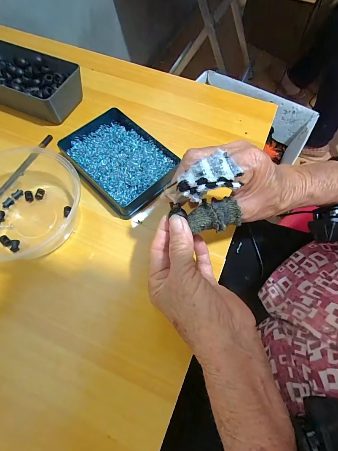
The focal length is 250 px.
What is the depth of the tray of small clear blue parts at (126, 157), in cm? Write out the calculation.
Opposite edges: (87, 123), (158, 196)
True span ≈ 14.5 cm
Span in the image = √((158 − 87)² + (196 − 123)²) = 102 px
Depth = focal length × true span / span in the image = 250 × 14.5 / 102 = 35.5 cm
